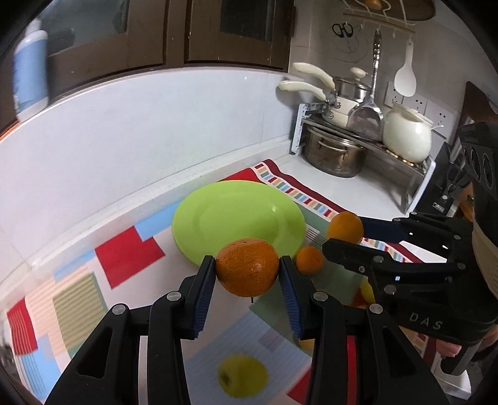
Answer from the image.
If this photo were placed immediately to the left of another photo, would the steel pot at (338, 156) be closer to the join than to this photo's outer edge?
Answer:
Yes
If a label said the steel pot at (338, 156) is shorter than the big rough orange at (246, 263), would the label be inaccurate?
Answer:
Yes
